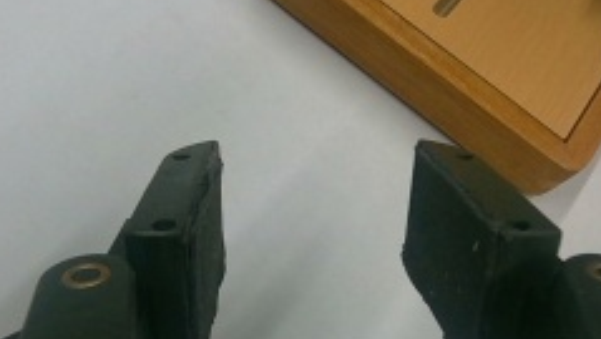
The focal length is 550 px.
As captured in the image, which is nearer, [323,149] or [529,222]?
[529,222]

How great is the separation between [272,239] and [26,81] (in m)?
0.08

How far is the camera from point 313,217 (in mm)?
157

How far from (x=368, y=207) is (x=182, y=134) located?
0.06 m

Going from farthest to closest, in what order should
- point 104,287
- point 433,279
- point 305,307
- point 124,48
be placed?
1. point 124,48
2. point 305,307
3. point 433,279
4. point 104,287

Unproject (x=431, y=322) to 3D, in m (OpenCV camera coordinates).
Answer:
(0.037, 0.043, 0.151)

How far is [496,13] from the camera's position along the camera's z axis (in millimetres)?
182

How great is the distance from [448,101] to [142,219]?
0.12 metres

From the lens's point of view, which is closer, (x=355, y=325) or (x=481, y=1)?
(x=355, y=325)

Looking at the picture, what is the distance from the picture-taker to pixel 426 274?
0.10 m

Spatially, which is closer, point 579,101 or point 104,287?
point 104,287

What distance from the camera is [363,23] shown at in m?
0.17

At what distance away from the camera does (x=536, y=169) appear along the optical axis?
0.542ft

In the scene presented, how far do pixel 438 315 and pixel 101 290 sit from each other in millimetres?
56

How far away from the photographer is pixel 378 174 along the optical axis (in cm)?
16.9

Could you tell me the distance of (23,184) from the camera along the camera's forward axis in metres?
0.14

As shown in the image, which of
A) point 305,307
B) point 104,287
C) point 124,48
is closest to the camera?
point 104,287

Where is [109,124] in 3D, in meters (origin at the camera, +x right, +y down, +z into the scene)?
(-0.055, -0.013, 0.155)

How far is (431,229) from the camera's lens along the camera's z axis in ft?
0.32

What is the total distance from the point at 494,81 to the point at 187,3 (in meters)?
0.10

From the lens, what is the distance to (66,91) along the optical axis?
15.6cm

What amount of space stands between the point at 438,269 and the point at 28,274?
99mm

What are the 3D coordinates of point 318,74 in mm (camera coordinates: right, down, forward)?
(5, -31, 180)
